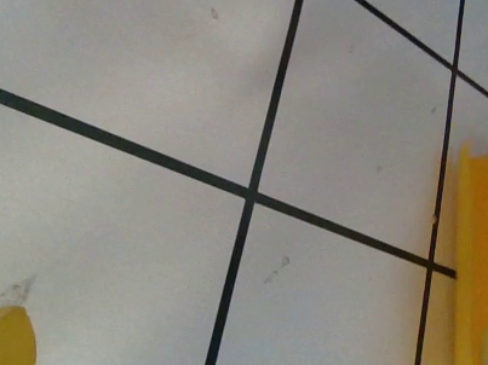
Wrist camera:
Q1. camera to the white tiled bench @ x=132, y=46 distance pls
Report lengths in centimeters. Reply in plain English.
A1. The distance from the camera to the white tiled bench @ x=132, y=46 is 14.7 cm.

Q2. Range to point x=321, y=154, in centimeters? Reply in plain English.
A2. Point x=321, y=154 appears at a camera distance of 18.5 cm.

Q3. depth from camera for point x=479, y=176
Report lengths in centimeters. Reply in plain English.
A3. From the lens, point x=479, y=176 is about 24.0 cm away.

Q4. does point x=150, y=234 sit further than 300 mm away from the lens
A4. no

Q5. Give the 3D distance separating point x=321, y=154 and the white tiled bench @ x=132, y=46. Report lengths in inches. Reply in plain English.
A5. The direct distance between point x=321, y=154 and the white tiled bench @ x=132, y=46 works out to 3.2 in.

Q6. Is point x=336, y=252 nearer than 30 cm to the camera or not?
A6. yes

